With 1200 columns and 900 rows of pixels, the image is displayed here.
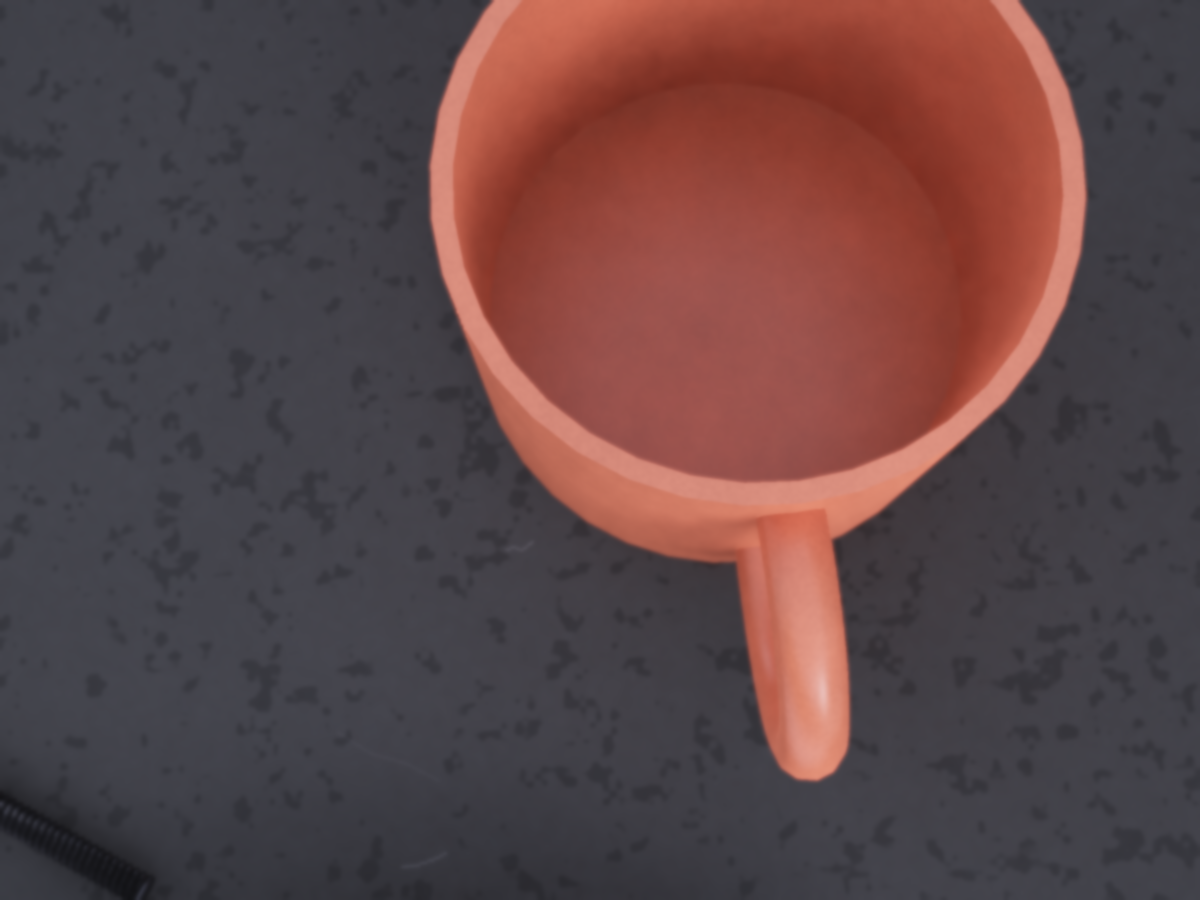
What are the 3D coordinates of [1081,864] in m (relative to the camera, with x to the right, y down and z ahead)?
(0.081, 0.070, 0.302)

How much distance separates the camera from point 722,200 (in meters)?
0.32

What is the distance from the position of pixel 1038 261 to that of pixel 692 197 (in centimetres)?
8.1

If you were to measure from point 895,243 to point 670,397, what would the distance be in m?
0.05

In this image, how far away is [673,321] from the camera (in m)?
0.31

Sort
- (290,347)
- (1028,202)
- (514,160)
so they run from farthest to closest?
(290,347) > (514,160) > (1028,202)

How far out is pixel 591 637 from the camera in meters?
0.31

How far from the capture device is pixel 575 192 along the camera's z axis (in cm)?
31.8

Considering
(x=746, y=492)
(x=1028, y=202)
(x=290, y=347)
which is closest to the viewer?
(x=746, y=492)

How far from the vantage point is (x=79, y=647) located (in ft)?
1.02

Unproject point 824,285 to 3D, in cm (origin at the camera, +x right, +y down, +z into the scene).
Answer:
(3.9, -2.9, 31.5)

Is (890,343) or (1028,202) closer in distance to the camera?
(1028,202)

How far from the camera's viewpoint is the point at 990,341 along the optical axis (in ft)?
0.91

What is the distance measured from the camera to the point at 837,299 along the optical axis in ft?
1.03

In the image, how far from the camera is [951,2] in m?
0.26

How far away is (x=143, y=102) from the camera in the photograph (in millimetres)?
325

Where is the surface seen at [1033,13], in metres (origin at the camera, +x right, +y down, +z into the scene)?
(0.079, -0.079, 0.326)

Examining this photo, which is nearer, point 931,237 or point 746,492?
point 746,492

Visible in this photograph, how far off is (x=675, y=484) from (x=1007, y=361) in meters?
0.05

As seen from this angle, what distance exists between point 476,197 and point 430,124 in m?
0.06

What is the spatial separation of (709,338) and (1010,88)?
7.6cm

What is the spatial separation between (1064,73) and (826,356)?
0.07 metres
